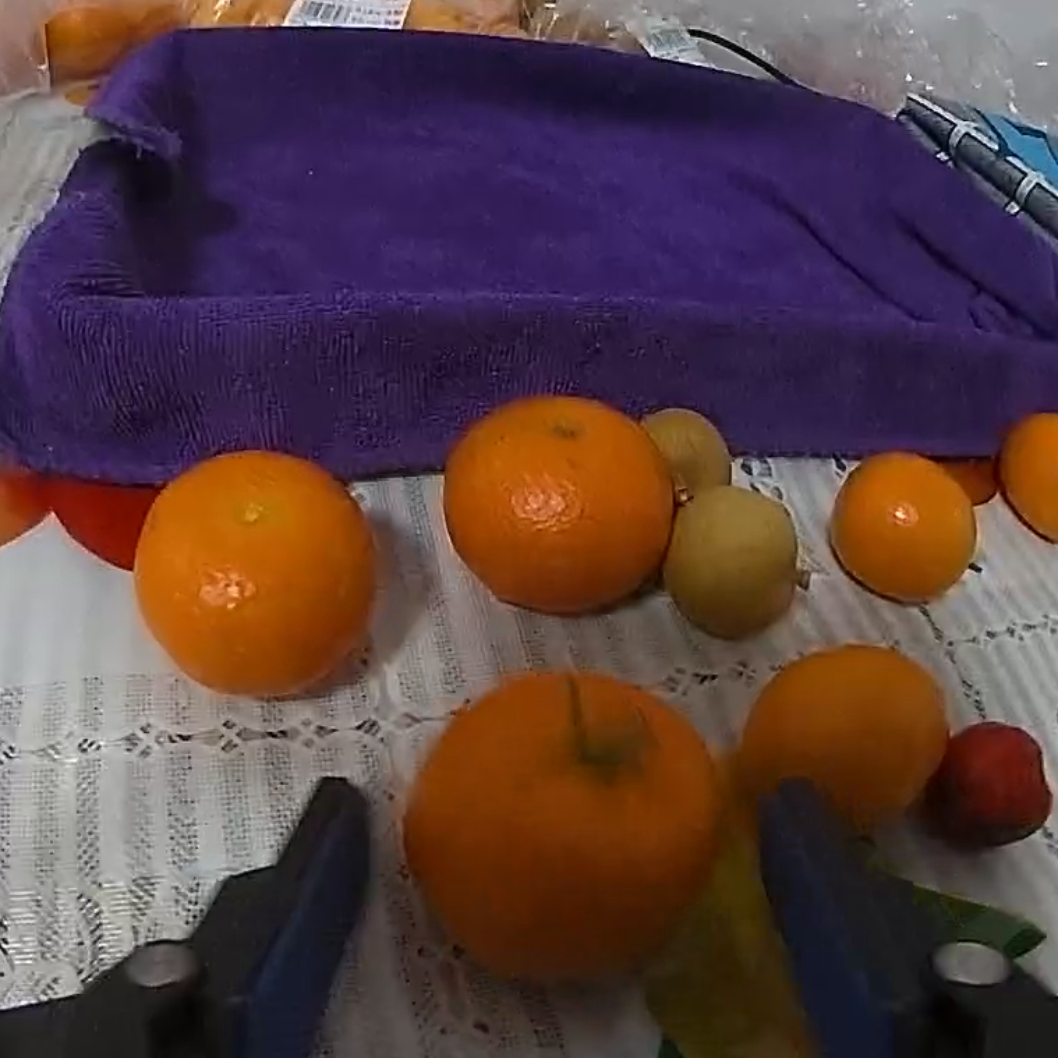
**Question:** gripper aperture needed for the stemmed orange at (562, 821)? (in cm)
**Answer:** 3.8 centimetres

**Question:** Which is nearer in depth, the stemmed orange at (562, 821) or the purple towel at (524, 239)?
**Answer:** the stemmed orange

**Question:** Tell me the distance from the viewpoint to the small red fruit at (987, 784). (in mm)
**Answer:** 135 millimetres

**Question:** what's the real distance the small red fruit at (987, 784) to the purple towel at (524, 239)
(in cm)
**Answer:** 19.7 centimetres

